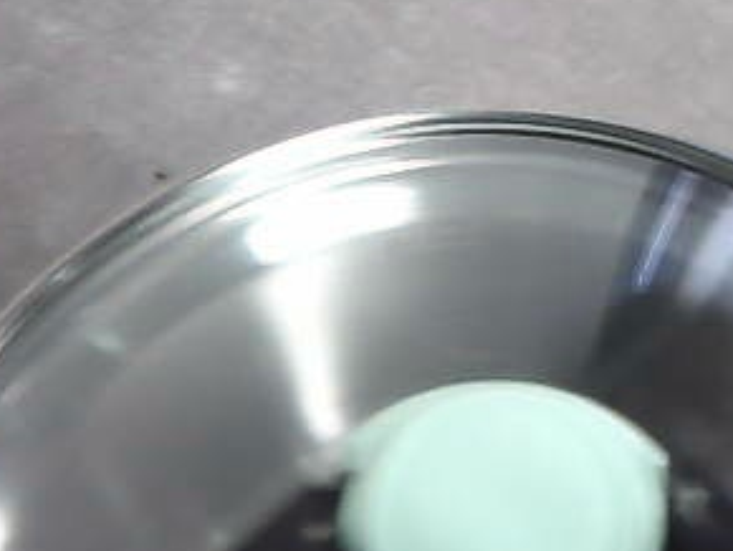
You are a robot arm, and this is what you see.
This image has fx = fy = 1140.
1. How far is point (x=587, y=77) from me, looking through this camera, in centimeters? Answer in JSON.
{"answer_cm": 36.5}
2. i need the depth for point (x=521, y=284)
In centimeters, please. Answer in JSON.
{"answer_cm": 17.6}
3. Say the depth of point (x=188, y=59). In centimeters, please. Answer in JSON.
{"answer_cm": 38.0}
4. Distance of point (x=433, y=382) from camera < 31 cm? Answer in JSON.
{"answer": true}
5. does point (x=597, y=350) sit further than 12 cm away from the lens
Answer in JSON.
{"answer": true}
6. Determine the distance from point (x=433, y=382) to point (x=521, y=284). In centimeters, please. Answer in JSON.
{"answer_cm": 2.0}
